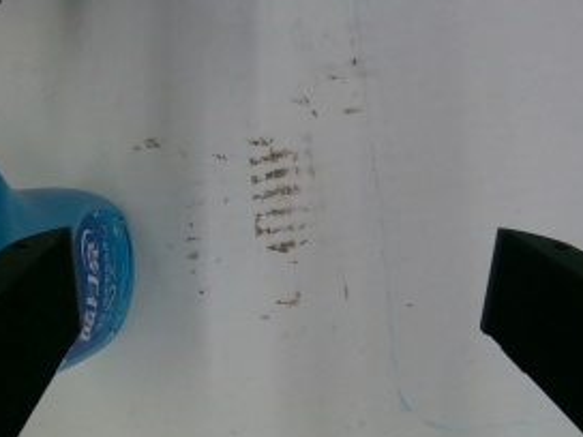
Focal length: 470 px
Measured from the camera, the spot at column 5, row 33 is 28.1 cm away.
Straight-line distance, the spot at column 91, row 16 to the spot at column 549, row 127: 29.8 cm.
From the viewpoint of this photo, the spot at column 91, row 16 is 28.6 cm away.
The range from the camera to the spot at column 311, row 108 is 29.5 cm.
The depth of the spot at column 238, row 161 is 28.9 cm.
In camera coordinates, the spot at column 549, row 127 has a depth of 30.9 cm.
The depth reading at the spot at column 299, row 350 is 28.4 cm.
